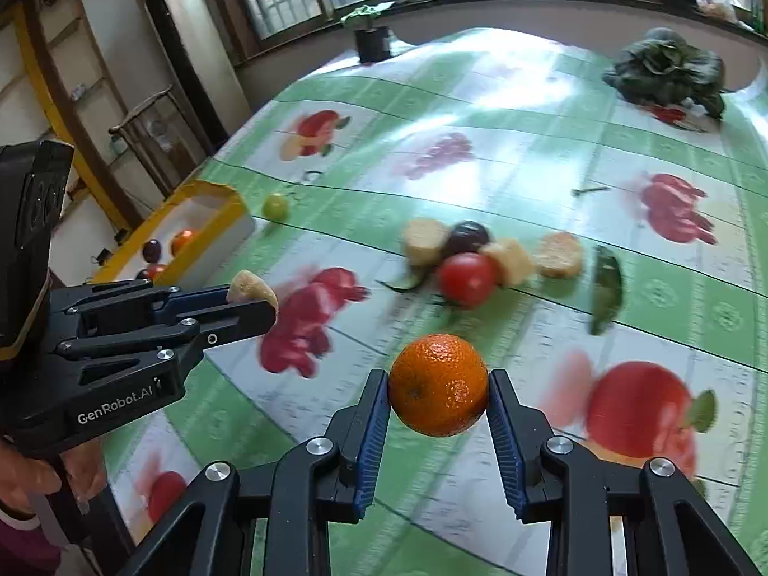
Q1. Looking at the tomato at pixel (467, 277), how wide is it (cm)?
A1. 3.1 centimetres

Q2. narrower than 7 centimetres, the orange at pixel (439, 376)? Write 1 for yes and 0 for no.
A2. 1

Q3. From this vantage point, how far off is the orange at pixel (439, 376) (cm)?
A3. 10.5 centimetres

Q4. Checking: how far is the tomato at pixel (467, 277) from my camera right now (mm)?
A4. 181 millimetres

